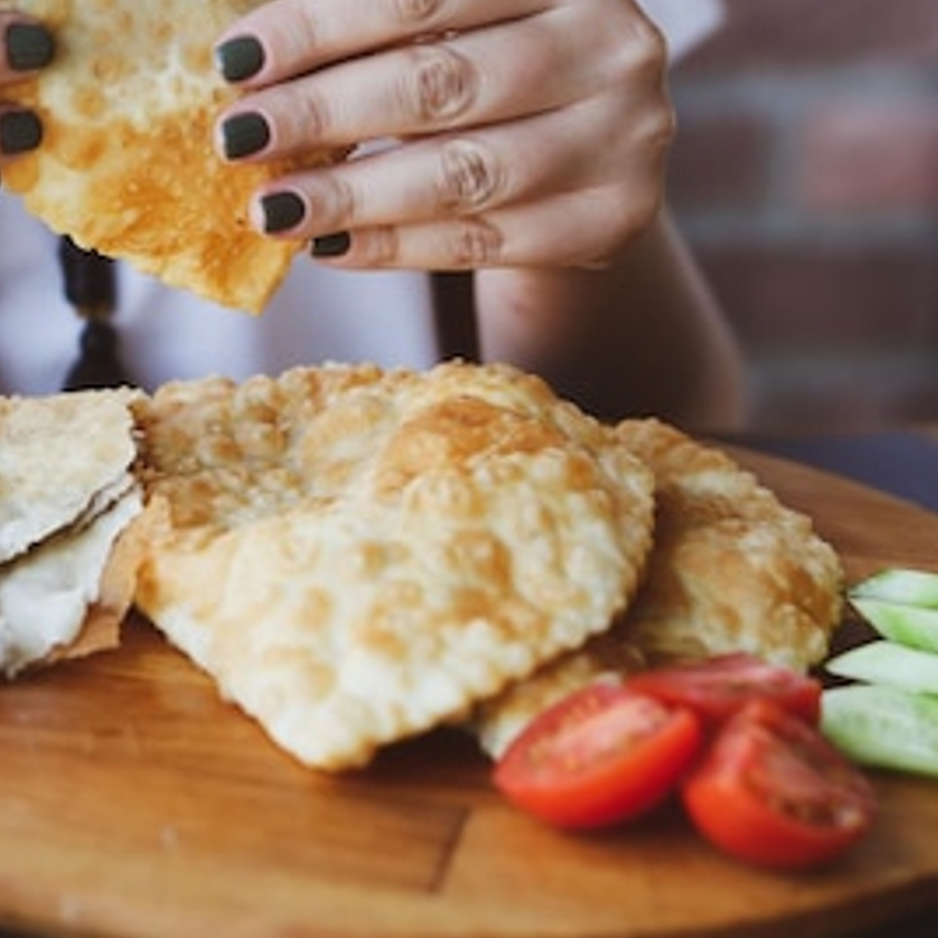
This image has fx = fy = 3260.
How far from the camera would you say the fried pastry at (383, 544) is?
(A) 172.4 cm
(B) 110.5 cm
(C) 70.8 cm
C
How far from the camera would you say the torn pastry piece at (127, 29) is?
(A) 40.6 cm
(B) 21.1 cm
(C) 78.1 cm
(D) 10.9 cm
C
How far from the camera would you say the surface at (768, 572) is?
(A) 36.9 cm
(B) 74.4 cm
B
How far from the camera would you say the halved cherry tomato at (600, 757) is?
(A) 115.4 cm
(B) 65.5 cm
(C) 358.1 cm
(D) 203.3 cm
B
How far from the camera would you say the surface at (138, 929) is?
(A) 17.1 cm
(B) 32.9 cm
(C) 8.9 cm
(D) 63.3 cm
D
